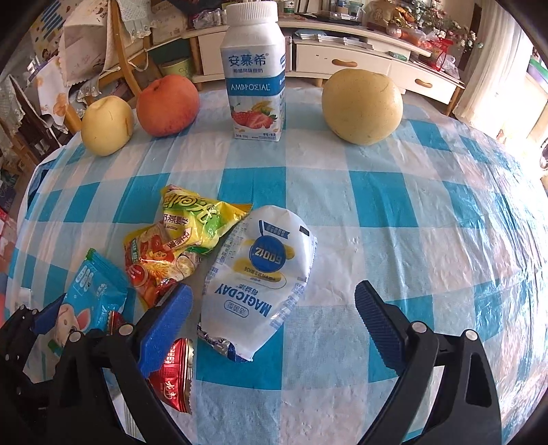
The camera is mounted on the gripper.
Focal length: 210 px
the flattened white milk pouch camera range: 11.7 cm
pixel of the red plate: Not found
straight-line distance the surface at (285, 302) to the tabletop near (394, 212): 11.6 cm
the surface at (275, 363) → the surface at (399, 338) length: 8.0 cm
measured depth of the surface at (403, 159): 18.4 cm
